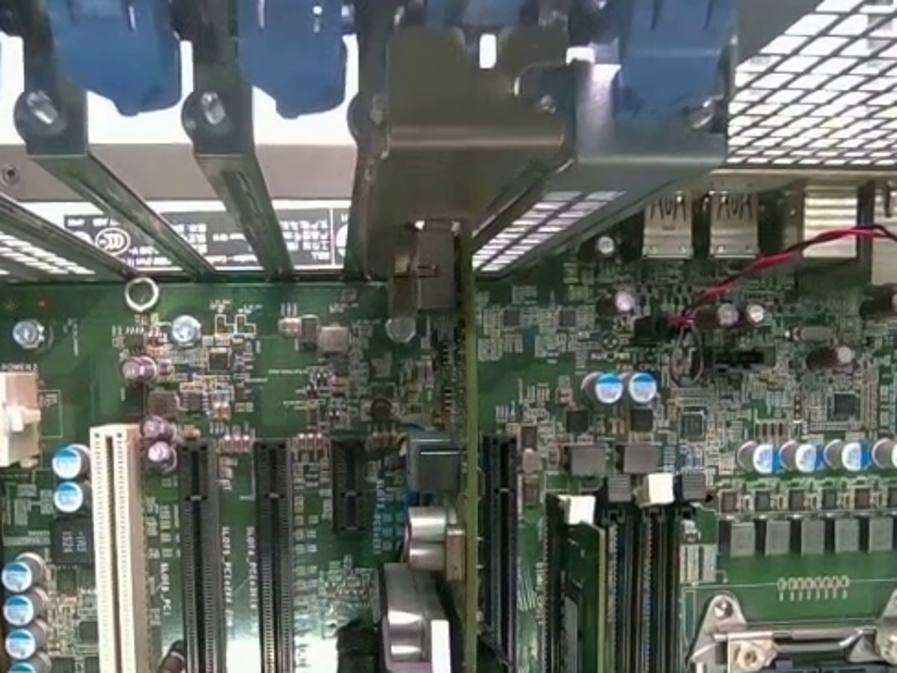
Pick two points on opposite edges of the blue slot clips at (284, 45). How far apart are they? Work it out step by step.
Physical size ~ 1.1 cm
Opposite edges: (238, 48), (343, 42)
Size in the image = sqrt((343 - 238)**2 + (48 - 42)**2) = 105 px
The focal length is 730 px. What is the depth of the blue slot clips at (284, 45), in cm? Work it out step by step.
Distance from the camera = focal length * physical size / size in the image = 730 * 1.1 / 105 = 7.6 cm
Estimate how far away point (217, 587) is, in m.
0.199
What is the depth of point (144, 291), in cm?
19.4
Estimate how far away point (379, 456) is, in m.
0.201
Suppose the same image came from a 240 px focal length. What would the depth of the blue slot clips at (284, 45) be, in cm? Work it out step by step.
Distance from the camera = focal length * physical size / size in the image = 240 * 1.1 / 105 = 2.5 cm
